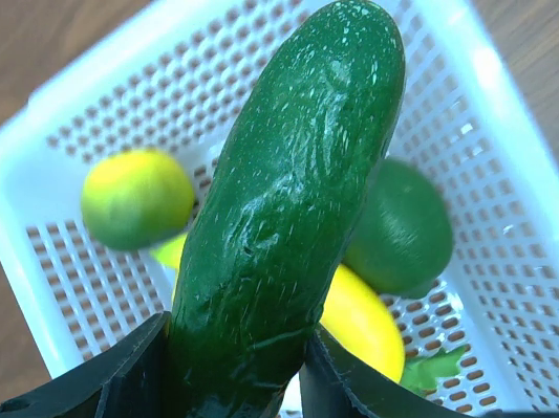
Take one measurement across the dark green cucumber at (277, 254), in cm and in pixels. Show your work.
Physical size ≈ 4.0 cm
Edges: (195, 222), (332, 276)
Size in the image = √((332 - 195)² + (276 - 222)²) = 147 px
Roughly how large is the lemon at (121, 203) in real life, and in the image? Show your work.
Physical size ≈ 7.1 cm
Edges: (83, 219), (187, 178)
Size in the image = √((187 - 83)² + (219 - 178)²) = 112 px
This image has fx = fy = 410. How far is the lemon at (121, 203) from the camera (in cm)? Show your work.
Distance from the camera = focal length × physical size / size in the image = 410 × 7.1 / 112 = 26.0 cm
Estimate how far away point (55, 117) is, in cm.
22.0
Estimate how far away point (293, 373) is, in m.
0.12
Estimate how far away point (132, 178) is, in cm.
24.2
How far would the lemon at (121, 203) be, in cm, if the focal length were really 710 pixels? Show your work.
Distance from the camera = focal length × physical size / size in the image = 710 × 7.1 / 112 = 45.0 cm
